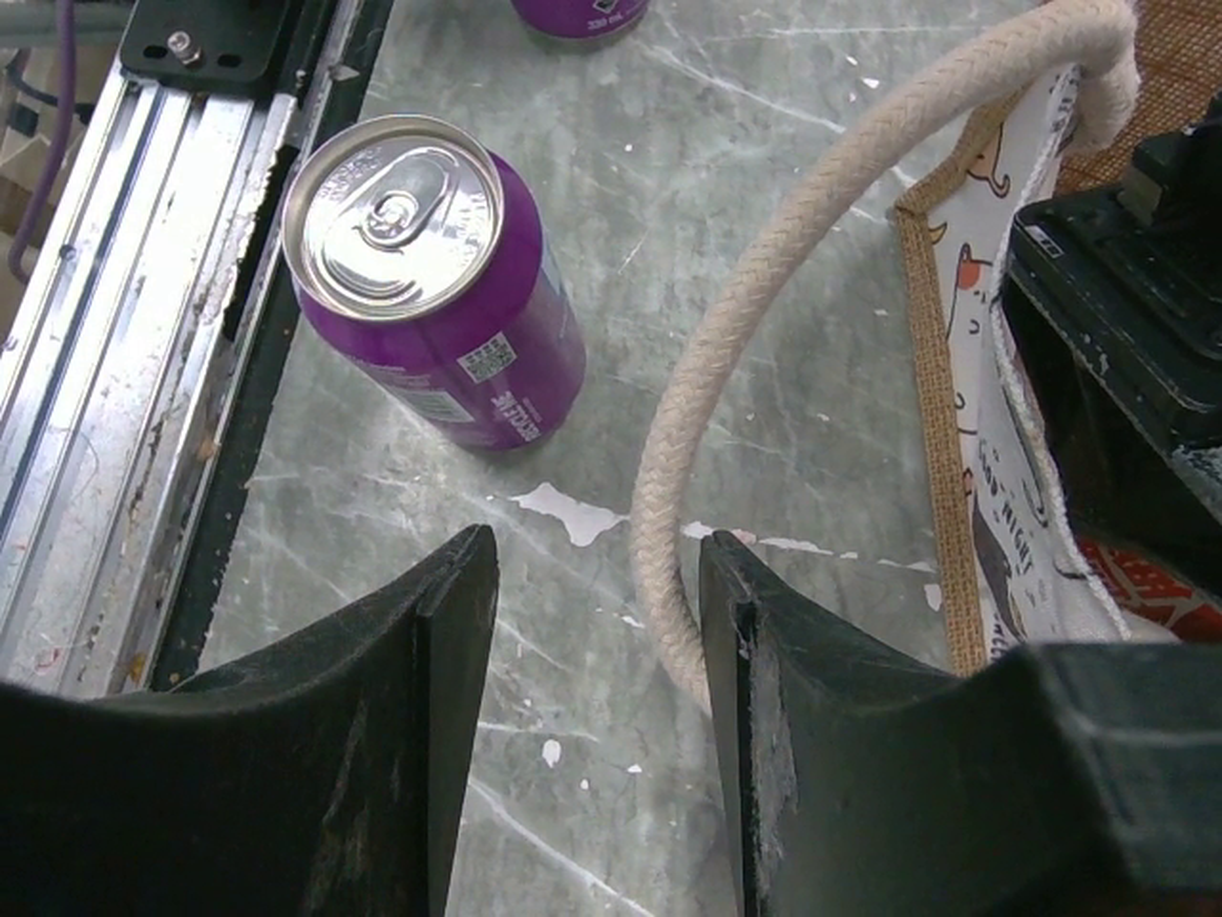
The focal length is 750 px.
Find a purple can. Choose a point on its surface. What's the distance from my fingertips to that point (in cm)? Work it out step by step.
Where the fingertips would meet: at (609, 538), depth ≈ 14.9 cm
Purple can: at (417, 256), depth ≈ 17.4 cm
Forward = object depth - fingertip depth = 17.4 - 14.9 = 2.5 cm
Right of the fingertips ≈ -4.5 cm
Down from the fingertips ≈ -6.2 cm
Straight-line distance = sqrt(forward^2 + right^2 + down^2) = sqrt(2.5^2 + (-4.5)^2 + (-6.2)^2) = 8.1 cm
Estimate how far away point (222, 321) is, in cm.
30.2
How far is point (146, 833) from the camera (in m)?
0.047
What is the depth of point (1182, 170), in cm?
10.1
